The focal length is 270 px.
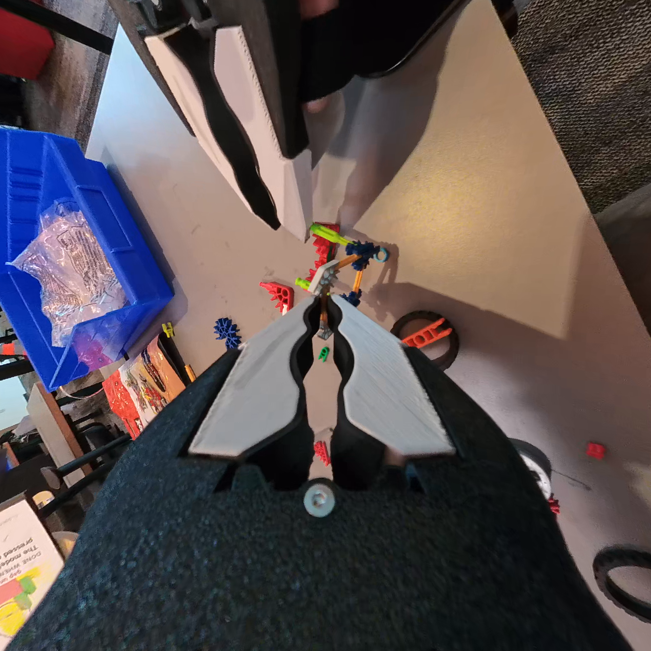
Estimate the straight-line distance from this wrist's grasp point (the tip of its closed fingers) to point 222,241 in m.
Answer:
0.16

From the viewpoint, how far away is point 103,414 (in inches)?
130.39

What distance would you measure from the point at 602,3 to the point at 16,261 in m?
1.11

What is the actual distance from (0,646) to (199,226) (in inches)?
15.93

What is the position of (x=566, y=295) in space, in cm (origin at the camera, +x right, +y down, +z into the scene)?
(12.3, -1.5, 13.9)

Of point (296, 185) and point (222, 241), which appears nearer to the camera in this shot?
point (296, 185)

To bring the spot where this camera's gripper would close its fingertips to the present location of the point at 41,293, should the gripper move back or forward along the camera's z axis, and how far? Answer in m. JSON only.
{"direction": "forward", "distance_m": 0.236}

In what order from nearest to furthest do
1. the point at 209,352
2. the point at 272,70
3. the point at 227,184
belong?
the point at 272,70
the point at 227,184
the point at 209,352

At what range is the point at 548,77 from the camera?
1.977 ft

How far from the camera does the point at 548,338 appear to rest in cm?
14.8

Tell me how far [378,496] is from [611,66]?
944 mm

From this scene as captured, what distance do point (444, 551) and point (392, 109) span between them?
0.647ft

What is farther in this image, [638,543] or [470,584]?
[638,543]

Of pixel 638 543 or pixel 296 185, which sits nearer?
pixel 296 185

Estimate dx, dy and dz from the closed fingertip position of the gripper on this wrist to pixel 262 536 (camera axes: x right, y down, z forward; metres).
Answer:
(-0.011, 0.051, -0.105)

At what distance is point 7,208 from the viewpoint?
13.22 inches

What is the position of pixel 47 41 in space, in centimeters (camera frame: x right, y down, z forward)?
(-158.2, -161.5, 155.4)

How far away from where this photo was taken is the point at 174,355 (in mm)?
382

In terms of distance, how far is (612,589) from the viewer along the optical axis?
163mm

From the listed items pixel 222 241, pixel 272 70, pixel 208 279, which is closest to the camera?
pixel 272 70

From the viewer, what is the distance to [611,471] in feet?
0.49

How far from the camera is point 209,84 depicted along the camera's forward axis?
0.12 metres

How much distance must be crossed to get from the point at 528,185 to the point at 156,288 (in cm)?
34.4

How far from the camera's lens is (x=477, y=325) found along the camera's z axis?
0.17 meters

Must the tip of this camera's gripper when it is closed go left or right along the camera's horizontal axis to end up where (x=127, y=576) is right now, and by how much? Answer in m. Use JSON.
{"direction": "left", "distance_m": 0.031}

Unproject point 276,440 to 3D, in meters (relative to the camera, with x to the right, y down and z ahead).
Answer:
(-0.012, 0.028, 0.066)

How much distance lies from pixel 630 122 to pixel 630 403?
0.79m
